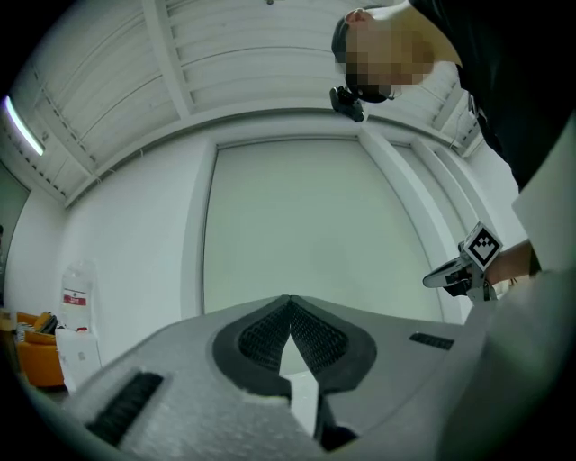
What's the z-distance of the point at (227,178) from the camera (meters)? 1.032 m
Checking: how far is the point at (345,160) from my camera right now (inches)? 46.8 in
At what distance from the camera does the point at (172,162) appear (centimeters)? 90.8 cm
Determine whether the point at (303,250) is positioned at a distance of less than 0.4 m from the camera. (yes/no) no
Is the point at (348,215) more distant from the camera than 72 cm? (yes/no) yes
